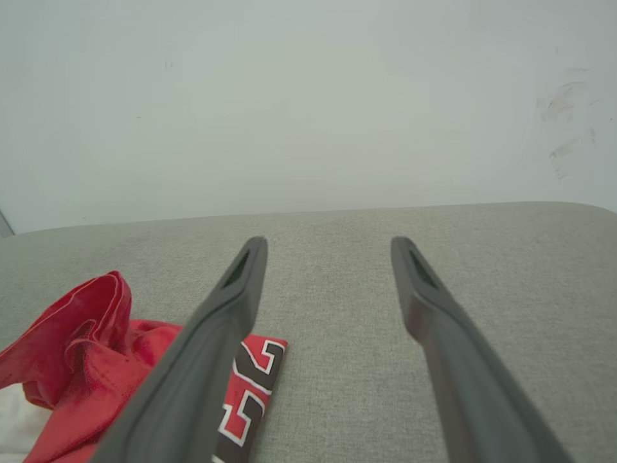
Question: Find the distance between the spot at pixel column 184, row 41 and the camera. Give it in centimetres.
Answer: Approximately 60 centimetres.

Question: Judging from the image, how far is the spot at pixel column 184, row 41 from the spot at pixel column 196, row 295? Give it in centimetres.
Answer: Estimated: 53 centimetres.

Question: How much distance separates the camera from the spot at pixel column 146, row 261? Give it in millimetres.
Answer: Its depth is about 410 millimetres.

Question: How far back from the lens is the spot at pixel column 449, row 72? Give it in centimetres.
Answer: About 54 centimetres from the camera.

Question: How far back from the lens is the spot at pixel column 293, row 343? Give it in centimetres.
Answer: The camera is 26 centimetres from the spot at pixel column 293, row 343.

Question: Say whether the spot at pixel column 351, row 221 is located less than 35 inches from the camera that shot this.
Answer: yes

